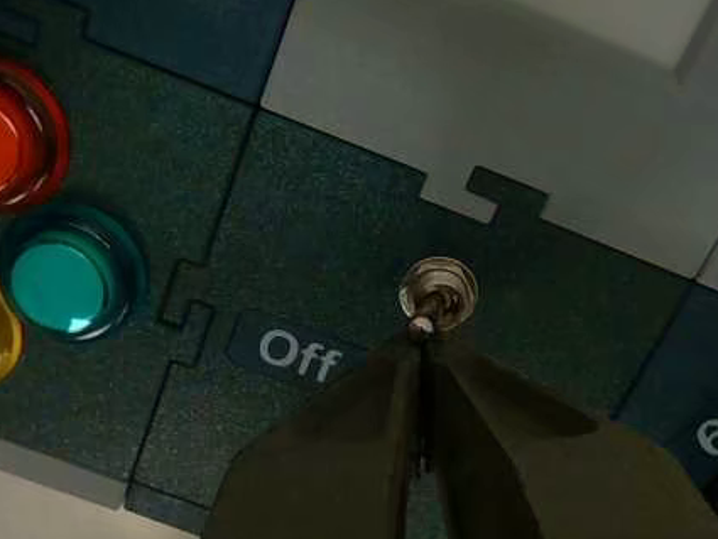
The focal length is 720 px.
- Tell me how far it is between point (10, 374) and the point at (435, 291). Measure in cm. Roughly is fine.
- Roughly 10 cm.
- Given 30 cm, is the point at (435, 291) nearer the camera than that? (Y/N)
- Y.
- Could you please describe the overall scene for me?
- A dark gripper reaches in from the bottom of the view towards a control panel made of interlocking, puzzle-like tiles. The panel has a small metal fitting and a printed label, with round coloured parts along the left side. Some of the tiles are dark and others are grey.
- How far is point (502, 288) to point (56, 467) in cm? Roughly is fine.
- Roughly 11 cm.
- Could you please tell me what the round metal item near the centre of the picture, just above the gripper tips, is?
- A metal toggle switch
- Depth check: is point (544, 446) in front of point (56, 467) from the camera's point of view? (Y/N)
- Y.
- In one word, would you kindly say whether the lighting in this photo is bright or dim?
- Dim
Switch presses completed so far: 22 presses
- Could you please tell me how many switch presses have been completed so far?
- So far, 22 presses have been completed.
